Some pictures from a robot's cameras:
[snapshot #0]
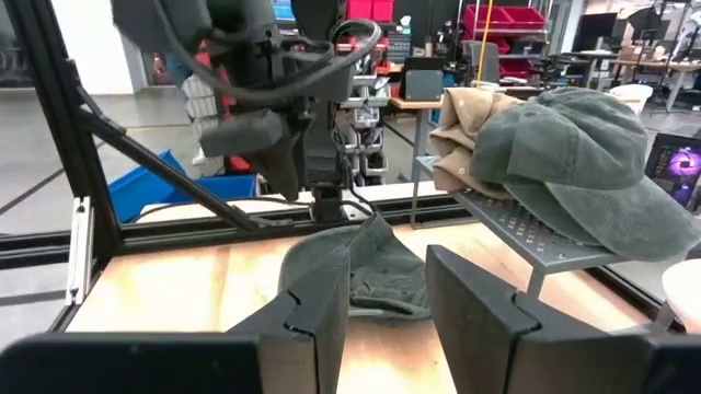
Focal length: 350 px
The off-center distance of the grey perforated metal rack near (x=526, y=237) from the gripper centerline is 176 mm to the right.
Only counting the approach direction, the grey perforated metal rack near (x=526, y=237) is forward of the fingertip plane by 242 mm.
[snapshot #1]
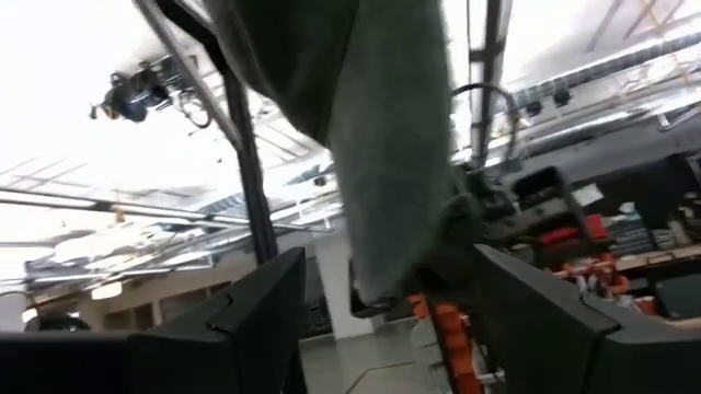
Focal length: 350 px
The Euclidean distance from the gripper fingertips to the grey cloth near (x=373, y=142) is 55 mm.
